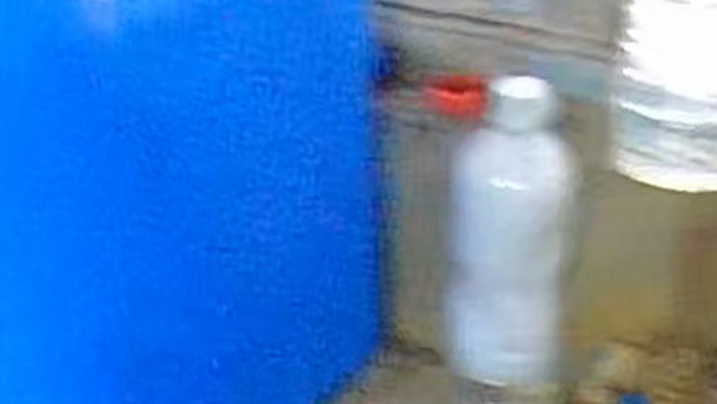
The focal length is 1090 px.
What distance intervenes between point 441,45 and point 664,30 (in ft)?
0.586

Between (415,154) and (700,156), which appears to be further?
(415,154)

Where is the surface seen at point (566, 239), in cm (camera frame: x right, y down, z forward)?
(13.3, 2.4, 70.3)

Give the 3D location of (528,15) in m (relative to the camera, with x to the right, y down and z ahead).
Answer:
(0.116, -0.127, 0.748)

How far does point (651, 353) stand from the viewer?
26.98 inches

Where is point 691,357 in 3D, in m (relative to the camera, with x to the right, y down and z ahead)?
(0.205, 0.095, 0.673)

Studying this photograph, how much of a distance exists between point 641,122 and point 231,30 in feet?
0.849

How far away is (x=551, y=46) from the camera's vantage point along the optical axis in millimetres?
748

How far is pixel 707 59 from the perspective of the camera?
2.099 feet

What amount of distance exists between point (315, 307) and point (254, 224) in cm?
7.7

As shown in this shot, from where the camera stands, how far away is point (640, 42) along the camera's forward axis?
65.7 cm

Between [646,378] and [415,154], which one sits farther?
[415,154]

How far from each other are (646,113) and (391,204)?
0.696 feet

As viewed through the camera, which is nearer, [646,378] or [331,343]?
[646,378]

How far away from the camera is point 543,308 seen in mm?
711

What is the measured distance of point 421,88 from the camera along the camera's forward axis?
2.602 feet

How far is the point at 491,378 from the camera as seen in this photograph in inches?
28.61

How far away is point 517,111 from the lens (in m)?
0.660

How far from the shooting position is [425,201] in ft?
2.677

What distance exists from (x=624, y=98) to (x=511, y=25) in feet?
0.377

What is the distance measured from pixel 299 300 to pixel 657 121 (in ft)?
0.854
